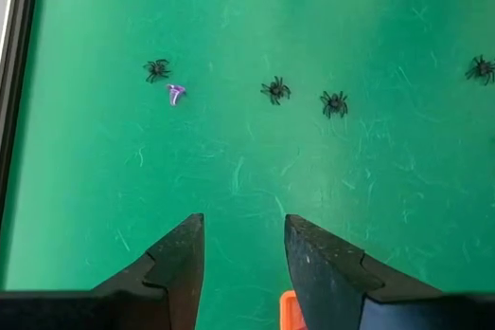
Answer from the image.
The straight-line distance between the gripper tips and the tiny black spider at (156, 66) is 309mm.
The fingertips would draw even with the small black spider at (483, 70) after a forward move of 245mm.
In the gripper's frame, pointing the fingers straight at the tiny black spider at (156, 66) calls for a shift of 85mm to the left and 50mm up.
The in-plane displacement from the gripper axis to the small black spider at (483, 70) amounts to 272mm to the right and 48mm up.
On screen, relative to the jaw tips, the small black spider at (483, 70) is higher.
